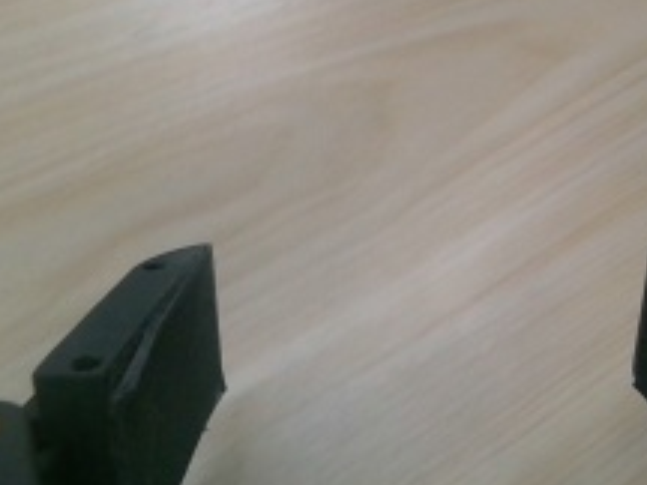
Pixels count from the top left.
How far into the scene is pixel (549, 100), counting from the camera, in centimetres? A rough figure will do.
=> 17
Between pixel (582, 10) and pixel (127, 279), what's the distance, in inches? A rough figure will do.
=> 7
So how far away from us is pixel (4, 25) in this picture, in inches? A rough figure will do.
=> 7
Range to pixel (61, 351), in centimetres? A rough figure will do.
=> 7
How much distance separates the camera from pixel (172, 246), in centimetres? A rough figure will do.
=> 15
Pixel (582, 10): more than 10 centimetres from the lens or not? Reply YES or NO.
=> YES
